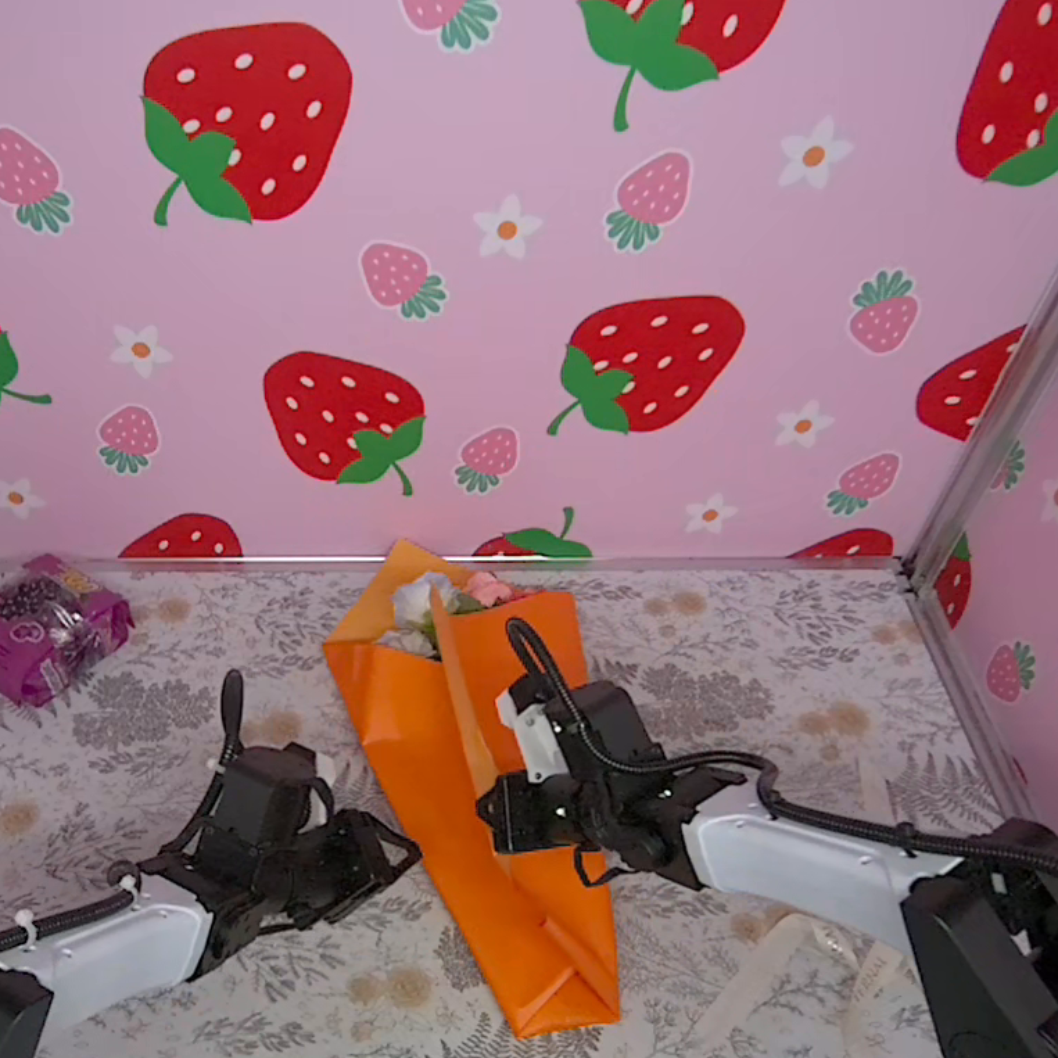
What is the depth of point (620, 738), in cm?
74.6
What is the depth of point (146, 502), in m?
1.190
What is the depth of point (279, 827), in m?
0.734
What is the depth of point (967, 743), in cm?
108.5
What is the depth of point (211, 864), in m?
0.727
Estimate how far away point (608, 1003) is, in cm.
87.8
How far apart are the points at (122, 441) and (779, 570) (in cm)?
79.8
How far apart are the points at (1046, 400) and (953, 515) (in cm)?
17.3
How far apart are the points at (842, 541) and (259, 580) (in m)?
0.735
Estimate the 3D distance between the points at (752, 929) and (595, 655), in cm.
34.9
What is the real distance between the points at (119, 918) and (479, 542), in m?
0.785
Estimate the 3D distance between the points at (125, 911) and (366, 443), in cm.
69.5
